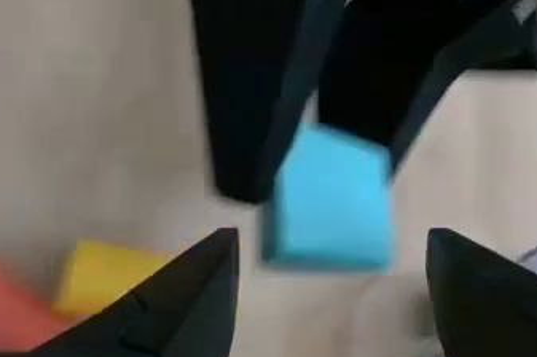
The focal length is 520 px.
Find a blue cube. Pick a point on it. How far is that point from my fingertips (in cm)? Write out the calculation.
Where the fingertips would meet: at (335, 246), depth ≈ 10.9 cm
Blue cube: at (329, 225), depth ≈ 10.8 cm
Forward = object depth - fingertip depth = 10.8 - 10.9 = -0.1 cm
Right of the fingertips ≈ -0.1 cm
Down from the fingertips ≈ -0.5 cm
Distance = √(forward² + right² + down²) = √((-0.1)² + (-0.1)² + (-0.5)²) = 0.5 cm
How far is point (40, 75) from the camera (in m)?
0.23
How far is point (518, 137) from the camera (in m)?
0.37
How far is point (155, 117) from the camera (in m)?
0.25
